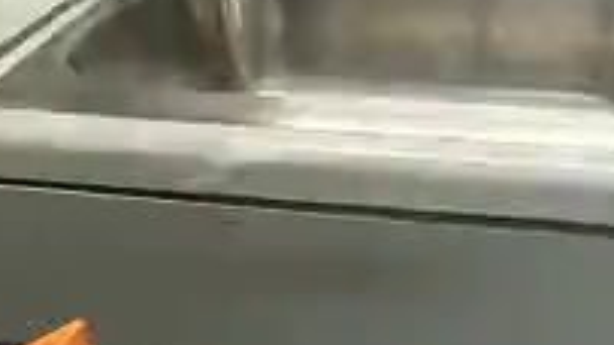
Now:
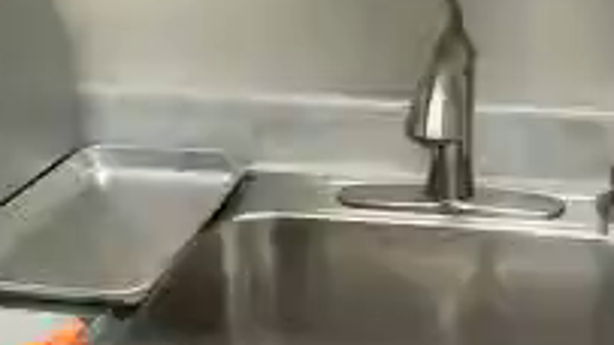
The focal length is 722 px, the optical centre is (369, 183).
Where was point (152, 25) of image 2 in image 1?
out of view
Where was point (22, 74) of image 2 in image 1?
out of view
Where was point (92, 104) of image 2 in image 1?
out of view
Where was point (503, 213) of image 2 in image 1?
out of view
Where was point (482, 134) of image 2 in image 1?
out of view
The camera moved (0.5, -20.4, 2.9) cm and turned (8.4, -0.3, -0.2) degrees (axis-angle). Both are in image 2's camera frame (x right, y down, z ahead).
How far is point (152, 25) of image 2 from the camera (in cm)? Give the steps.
In image 1: out of view, so can't triangulate
Depth ≈ 92.7 cm
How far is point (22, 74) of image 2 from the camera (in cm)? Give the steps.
In image 1: out of view, so can't triangulate
Depth ≈ 81.6 cm
